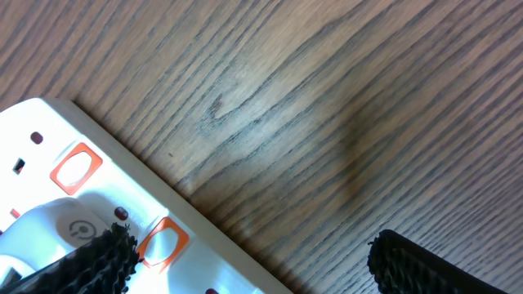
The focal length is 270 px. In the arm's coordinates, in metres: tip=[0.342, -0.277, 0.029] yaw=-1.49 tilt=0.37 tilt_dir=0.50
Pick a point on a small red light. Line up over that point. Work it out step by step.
Small red light: at (120, 212)
Going straight down, the gripper lands at: (270, 208)
Error right in the image ≈ -0.065 m
Error up in the image ≈ 0.002 m
Image right, in the arm's axes = (cos(yaw), sin(yaw)) = (cos(-1.49), sin(-1.49)) = (0.081, -0.997)
Image up, in the arm's axes = (-sin(yaw), cos(yaw)) = (0.997, 0.081)
Move = error right × image right + error up × image up = -0.065 × (0.081, -0.997) + 0.002 × (0.997, 0.081) = (-0.003, 0.065) m
New position = tip + move = (0.342, -0.277) + (-0.003, 0.065) = (0.339, -0.212) m
Length of the move = √((-0.003)² + 0.065²) = 0.065 m
Already lined up (within 0.02 m)? 0.065 ≥ 0.02, so no
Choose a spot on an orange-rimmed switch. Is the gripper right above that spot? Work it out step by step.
Orange-rimmed switch: at (80, 163)
Going straight down, the gripper lands at: (270, 208)
Error right in the image ≈ -0.087 m
Error up in the image ≈ 0.023 m
Image right, in the arm's axes = (cos(yaw), sin(yaw)) = (cos(-1.49), sin(-1.49)) = (0.081, -0.997)
Image up, in the arm's axes = (-sin(yaw), cos(yaw)) = (0.997, 0.081)
Move = error right × image right + error up × image up = -0.087 × (0.081, -0.997) + 0.023 × (0.997, 0.081) = (0.016, 0.089) m
New position = tip + move = (0.342, -0.277) + (0.016, 0.089) = (0.358, -0.188) m
Length of the move = √(0.016² + 0.089²) = 0.090 m
Lined up (within 0.02 m)? 0.090 ≥ 0.02, so no
